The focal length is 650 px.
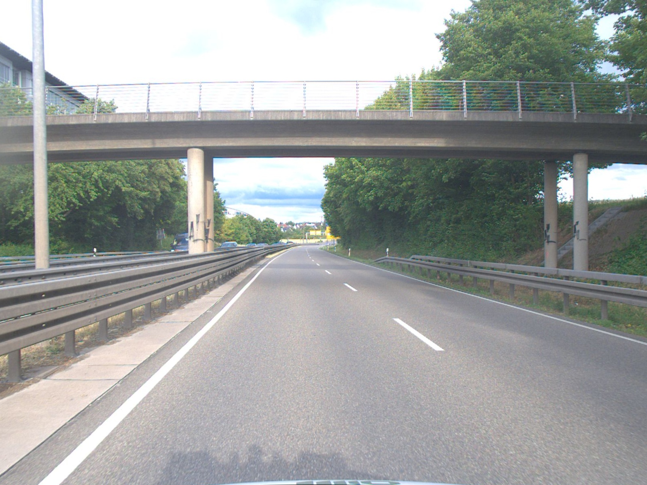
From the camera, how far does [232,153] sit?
26373 mm

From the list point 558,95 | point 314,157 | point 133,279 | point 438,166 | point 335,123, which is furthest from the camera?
point 438,166

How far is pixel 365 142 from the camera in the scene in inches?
921

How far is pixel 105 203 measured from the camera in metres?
53.6

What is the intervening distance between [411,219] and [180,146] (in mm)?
33186

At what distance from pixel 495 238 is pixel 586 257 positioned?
1220cm

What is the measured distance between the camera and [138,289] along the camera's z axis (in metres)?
10.9

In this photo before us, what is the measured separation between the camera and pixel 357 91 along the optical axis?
2217 cm

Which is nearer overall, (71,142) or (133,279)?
(133,279)

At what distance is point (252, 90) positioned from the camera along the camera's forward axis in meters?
22.3

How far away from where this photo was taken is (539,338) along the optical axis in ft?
35.3

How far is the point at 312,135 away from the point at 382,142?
2.51 m

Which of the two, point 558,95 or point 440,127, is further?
point 558,95

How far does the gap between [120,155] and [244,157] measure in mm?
5058

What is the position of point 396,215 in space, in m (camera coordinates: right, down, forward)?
(7.63, -2.67, 67.92)

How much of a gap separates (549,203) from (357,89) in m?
13.3

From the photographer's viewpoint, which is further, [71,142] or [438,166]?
[438,166]

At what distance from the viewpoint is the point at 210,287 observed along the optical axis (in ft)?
70.3

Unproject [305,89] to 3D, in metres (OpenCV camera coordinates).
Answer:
(-0.63, -4.99, 22.28)

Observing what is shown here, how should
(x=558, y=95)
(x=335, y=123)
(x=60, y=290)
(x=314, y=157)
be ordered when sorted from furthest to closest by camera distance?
(x=558, y=95) > (x=314, y=157) > (x=335, y=123) > (x=60, y=290)

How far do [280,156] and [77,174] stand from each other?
29.8 meters

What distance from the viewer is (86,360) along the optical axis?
330 inches

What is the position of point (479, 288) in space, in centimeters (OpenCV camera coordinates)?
(557, 157, 2335)
